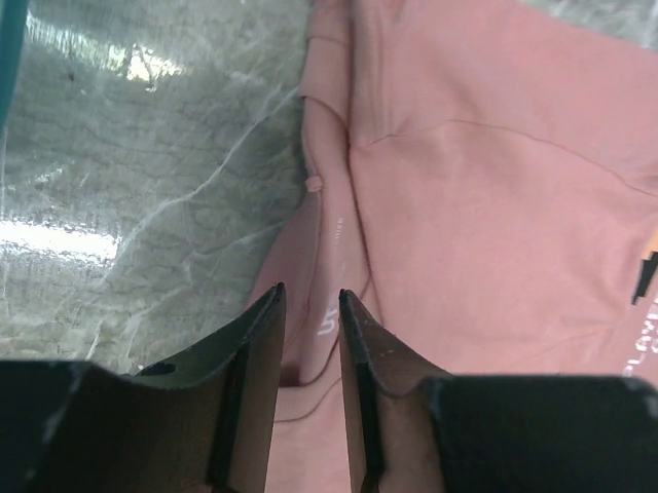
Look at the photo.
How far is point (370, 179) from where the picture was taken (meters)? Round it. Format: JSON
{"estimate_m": 0.19}
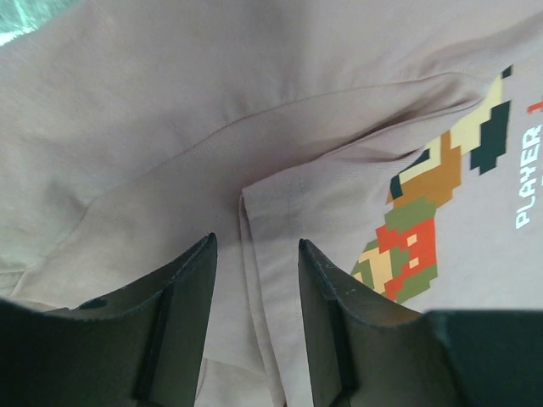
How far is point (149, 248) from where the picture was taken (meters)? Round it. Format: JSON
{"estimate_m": 0.14}
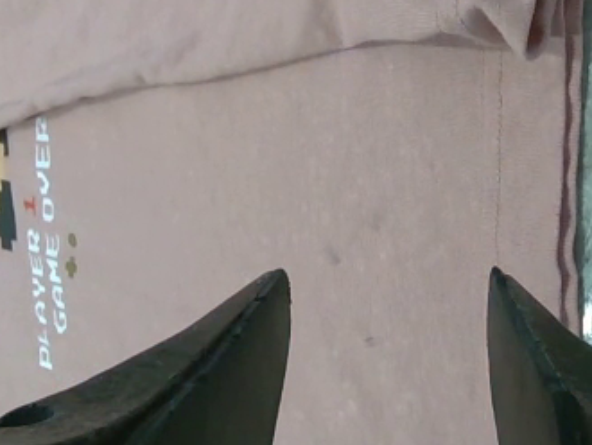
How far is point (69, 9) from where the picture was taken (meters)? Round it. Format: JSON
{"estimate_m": 0.35}
